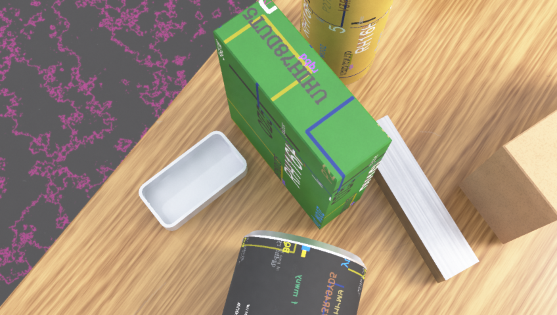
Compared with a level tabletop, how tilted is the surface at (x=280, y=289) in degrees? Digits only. 13
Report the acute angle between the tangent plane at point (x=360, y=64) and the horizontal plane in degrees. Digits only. 90
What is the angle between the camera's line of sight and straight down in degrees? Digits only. 16
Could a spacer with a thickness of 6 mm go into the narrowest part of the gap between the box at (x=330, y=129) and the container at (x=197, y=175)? Yes
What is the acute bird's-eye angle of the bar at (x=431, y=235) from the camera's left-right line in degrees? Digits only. 62
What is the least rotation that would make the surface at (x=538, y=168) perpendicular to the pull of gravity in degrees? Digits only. 0
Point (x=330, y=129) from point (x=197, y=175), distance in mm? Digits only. 149
